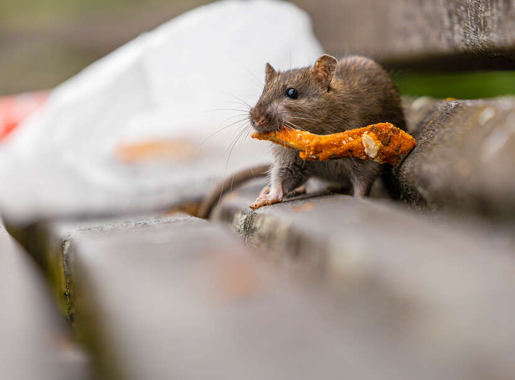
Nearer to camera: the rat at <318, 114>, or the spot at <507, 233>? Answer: The spot at <507, 233>
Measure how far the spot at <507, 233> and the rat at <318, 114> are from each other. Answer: 0.136 m
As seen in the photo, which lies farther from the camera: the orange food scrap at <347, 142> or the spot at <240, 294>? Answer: The orange food scrap at <347, 142>
